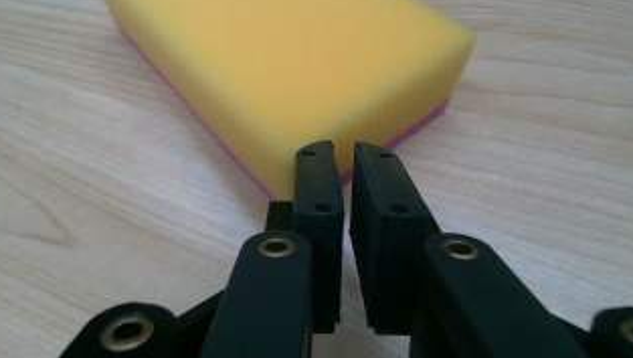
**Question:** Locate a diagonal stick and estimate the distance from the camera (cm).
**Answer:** The camera can't see the diagonal stick from here.

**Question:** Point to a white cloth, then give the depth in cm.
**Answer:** I don't see the white cloth anywhere in the frame.

**Question:** Where in the image do you see a sponge, and how far from the camera (in cm)?
**Answer:** (284, 43), 10.7 centimetres

